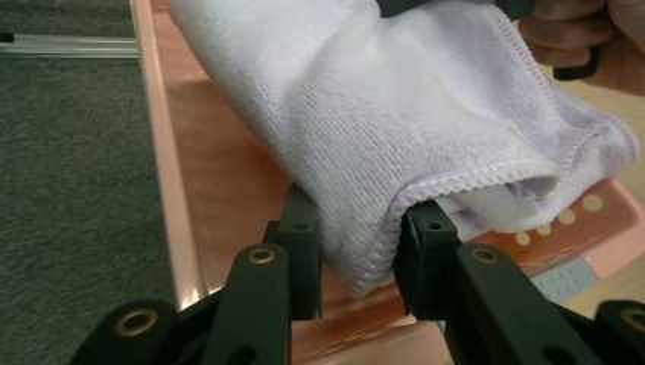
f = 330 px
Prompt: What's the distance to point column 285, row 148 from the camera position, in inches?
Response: 3.6 inches.

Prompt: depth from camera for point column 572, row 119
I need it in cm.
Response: 14.6 centimeters.

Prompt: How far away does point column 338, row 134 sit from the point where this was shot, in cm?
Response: 8.9 centimeters.

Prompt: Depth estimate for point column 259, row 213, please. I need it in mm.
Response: 203 millimeters.

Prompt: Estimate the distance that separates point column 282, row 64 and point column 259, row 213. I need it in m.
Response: 0.119 meters.

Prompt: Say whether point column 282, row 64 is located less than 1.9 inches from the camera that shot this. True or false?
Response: False.

